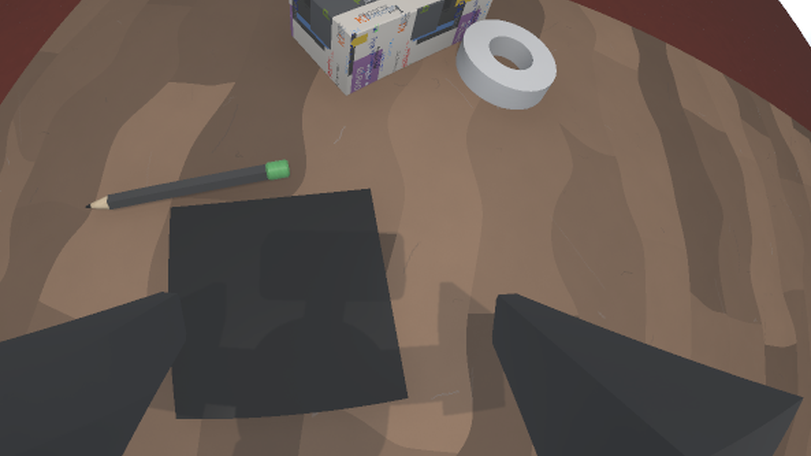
distance gripper fingertips→the box at pixel (386,8) in cm? -> 16.7
how much distance between gripper fingers and the roll of tape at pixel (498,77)
(Unit: cm) -> 18.4
What do the fingertips have to move, sideways, up/down and forward/back, to reach the pencil in cm? Use signs: + is right and up and forward. -> (-7.7, +2.7, +8.5)
